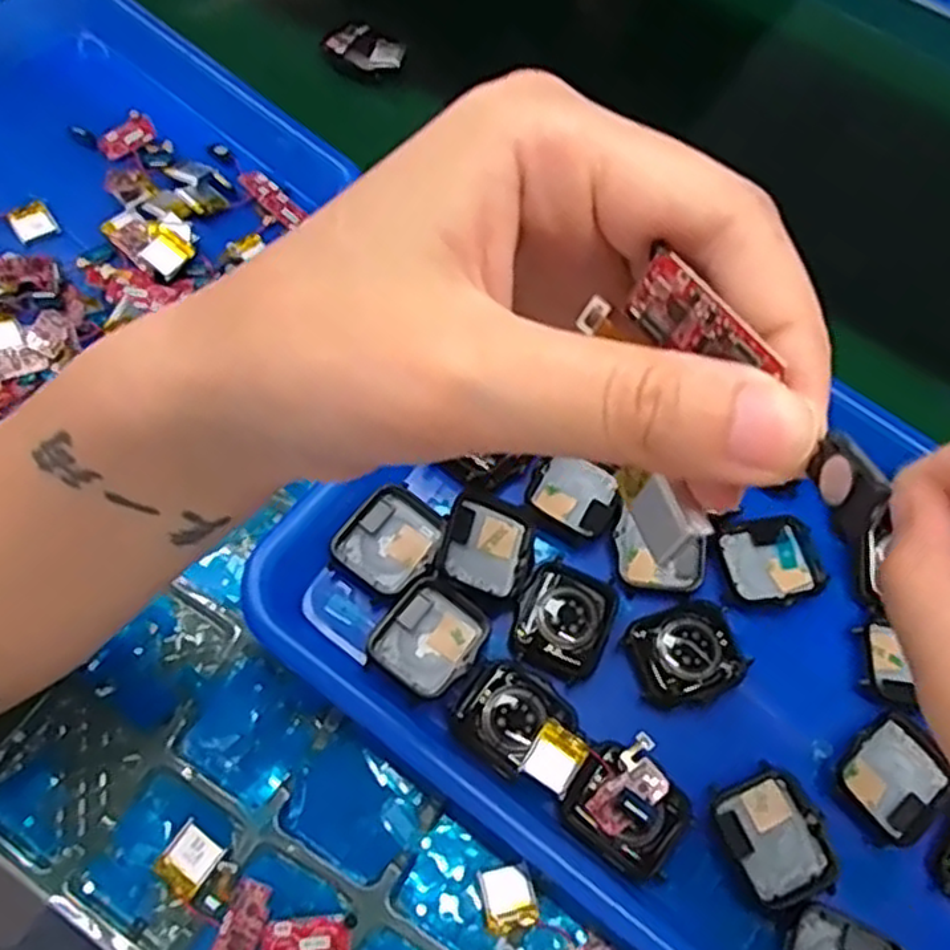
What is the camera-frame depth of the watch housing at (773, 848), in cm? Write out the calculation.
Edge pixels: (745, 780), (807, 899)
Real span parallel to the image plane: about 4.9 cm
Span in the image = sqrt((807 - 745)^2 + (899 - 780)^2) = 134 px
Focal length: about 840 px
Distance = focal length * real span / span in the image = 840 * 4.9 / 134 = 30.7 cm
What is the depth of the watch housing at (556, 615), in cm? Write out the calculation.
Edge pixels: (585, 574), (539, 670)
Real span parallel to the image plane: about 4.2 cm
Span in the image = sqrt((585 - 539)^2 + (670 - 574)^2) = 106 px
Distance = focal length * real span / span in the image = 840 * 4.2 / 106 = 33.3 cm
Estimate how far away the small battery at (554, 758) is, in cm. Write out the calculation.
Edge pixels: (571, 731), (539, 783)
Real span parallel to the image plane: about 2.2 cm
Span in the image = sqrt((571 - 539)^2 + (783 - 731)^2) = 61 px
Distance = focal length * real span / span in the image = 840 * 2.2 / 61 = 30.3 cm
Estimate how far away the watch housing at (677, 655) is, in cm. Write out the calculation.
Edge pixels: (635, 676), (733, 637)
Real span parallel to the image plane: about 4.1 cm
Span in the image = sqrt((733 - 635)^2 + (676 - 637)^2) = 105 px
Distance = focal length * real span / span in the image = 840 * 4.1 / 105 = 32.8 cm
